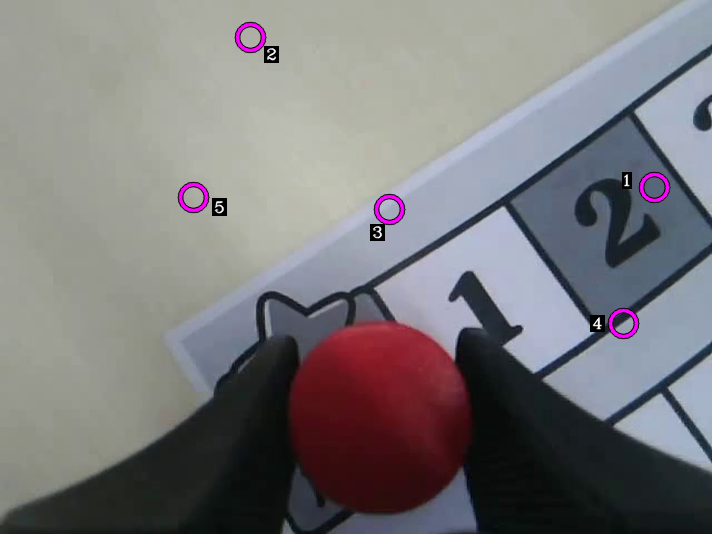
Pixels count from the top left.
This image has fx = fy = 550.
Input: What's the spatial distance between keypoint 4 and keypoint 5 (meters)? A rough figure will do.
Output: 0.13m
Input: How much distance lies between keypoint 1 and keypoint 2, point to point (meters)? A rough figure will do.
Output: 0.13m
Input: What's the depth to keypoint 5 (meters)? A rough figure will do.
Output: 0.16m
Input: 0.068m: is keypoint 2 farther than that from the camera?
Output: yes
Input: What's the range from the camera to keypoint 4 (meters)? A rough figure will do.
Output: 0.16m
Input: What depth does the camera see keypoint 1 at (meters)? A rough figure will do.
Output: 0.16m
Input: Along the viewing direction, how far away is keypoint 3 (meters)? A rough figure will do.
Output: 0.16m
